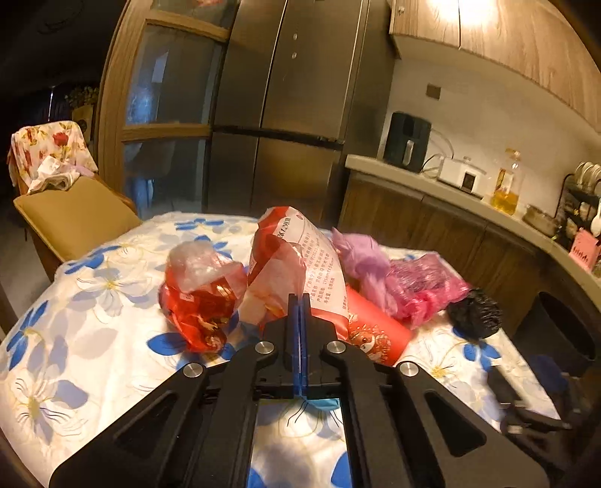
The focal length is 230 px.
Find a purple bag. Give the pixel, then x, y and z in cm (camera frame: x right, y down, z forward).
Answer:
[360,259], at (6.7, 1.4, 24.5)

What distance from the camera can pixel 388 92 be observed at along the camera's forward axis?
43.58 inches

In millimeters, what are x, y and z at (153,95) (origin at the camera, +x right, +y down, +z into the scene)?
(-678, -701, 753)

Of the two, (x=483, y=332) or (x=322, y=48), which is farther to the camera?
(x=322, y=48)

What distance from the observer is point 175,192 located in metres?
1.147

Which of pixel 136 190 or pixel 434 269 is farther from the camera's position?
pixel 136 190

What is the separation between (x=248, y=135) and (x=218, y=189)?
34.8 cm

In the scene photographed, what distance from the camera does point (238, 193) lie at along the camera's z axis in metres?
1.081

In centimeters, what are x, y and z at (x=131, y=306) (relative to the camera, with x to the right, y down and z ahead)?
(-17.6, 6.4, 19.3)

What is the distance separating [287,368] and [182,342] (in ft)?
0.504

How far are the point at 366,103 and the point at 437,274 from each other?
2.989 feet

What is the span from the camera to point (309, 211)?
0.920m

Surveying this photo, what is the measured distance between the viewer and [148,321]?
185 mm

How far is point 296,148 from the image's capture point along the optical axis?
0.855 m

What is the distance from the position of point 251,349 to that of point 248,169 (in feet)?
3.358

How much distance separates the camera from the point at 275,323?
102mm

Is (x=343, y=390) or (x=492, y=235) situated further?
(x=492, y=235)

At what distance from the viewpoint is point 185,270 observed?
17.7 cm

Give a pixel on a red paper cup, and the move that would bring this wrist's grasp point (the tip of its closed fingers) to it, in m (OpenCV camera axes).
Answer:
(375, 334), offset (0.064, 0.039, 0.045)

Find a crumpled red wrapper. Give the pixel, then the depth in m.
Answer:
[199, 300], 0.167 m

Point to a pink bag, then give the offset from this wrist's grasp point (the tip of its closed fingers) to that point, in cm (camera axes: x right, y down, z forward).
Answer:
(424, 285), offset (15.4, 1.4, 12.2)

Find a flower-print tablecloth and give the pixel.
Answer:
(75, 323)

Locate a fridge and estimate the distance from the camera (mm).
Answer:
(285, 105), 808 mm
